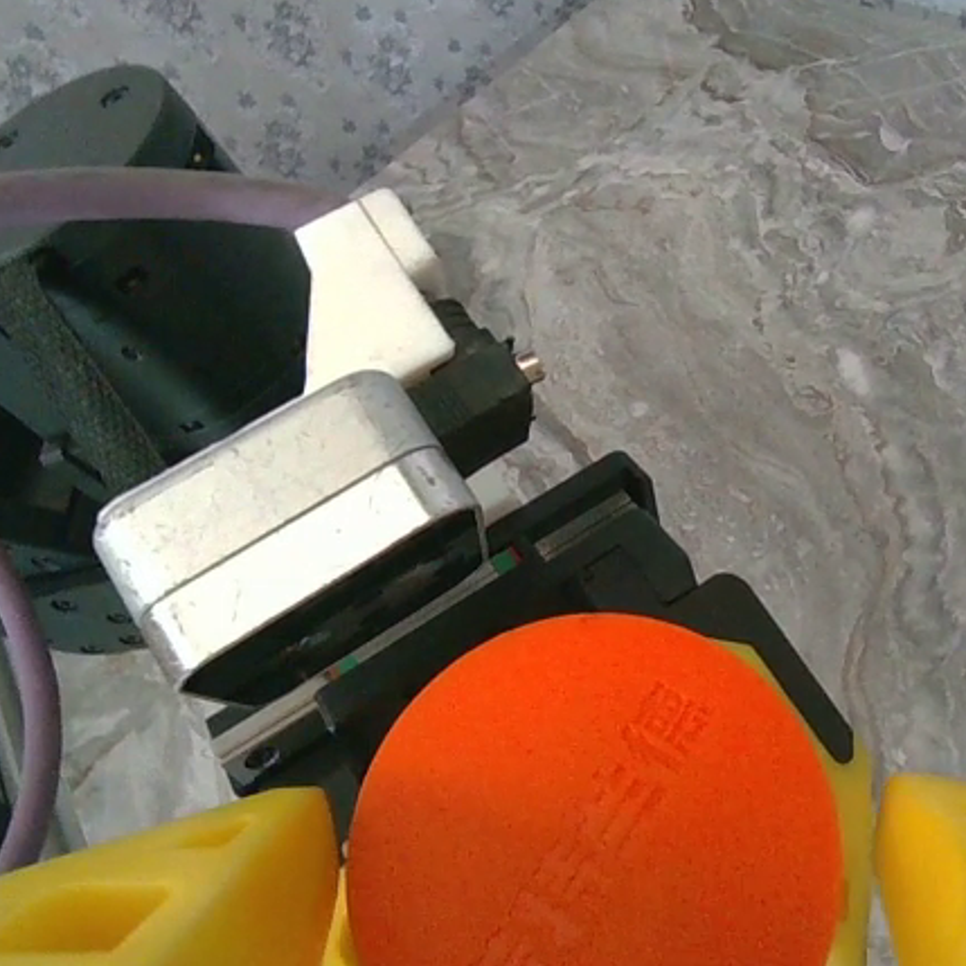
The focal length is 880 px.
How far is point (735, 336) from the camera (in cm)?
48.9
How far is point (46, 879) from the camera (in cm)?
7.1
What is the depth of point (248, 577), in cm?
10.1
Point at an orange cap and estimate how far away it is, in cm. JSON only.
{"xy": [595, 843], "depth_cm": 8.4}
